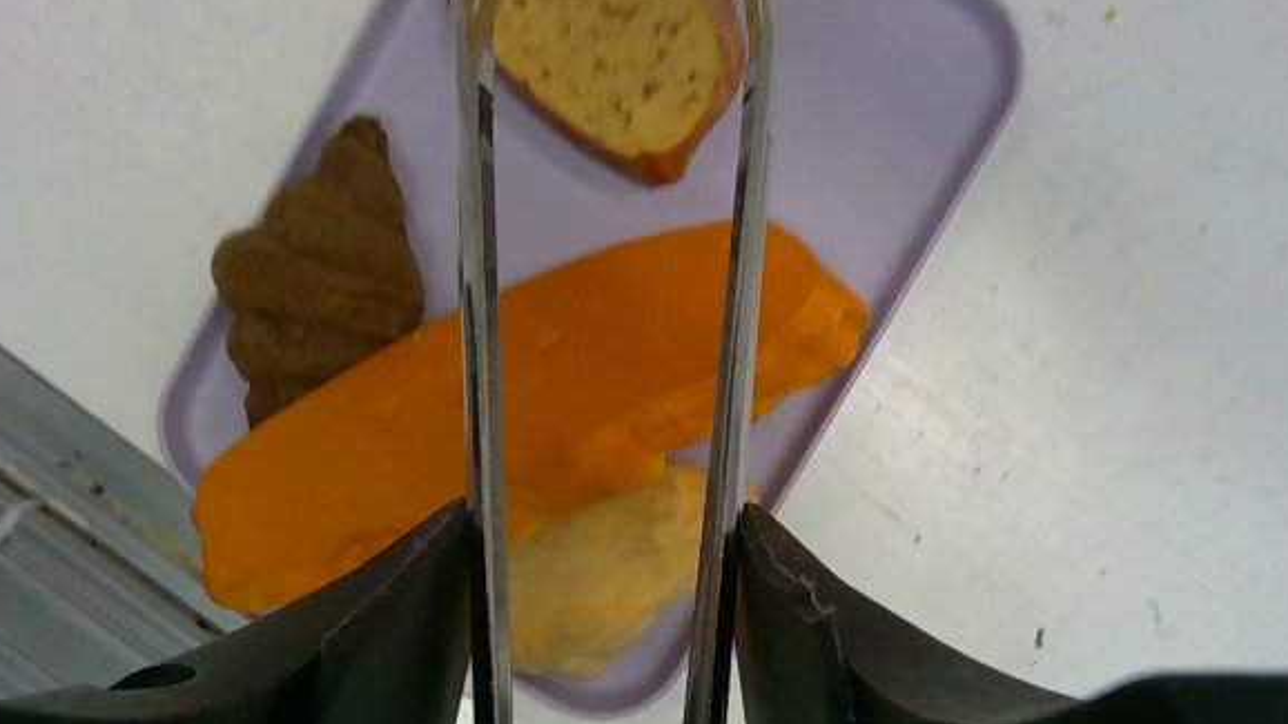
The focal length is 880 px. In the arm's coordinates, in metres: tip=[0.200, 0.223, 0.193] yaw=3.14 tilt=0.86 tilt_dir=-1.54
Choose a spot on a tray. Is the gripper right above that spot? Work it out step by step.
Tray: pixel (896, 56)
Going straight down, the gripper lands at: (637, 473)
Error right in the image ≈ 0.094 m
Error up in the image ≈ 0.151 m
Image right, in the arm's axes = (cos(yaw), sin(yaw)) = (cos(3.14), sin(3.14)) = (-1.000, 0.002)
Image up, in the arm's axes = (-sin(yaw), cos(yaw)) = (-0.002, -1.000)
Move = error right · image right + error up · image up = 0.094 · (-1.000, 0.002) + 0.151 · (-0.002, -1.000) = (-0.094, -0.151) m
New position = tip + move = (0.200, 0.223) + (-0.094, -0.151) = (0.106, 0.072) m
Distance to move = √((-0.094)² + (-0.151)²) = 0.178 m
Lined up (within 0.02 m)? 0.178 ≥ 0.02, so no
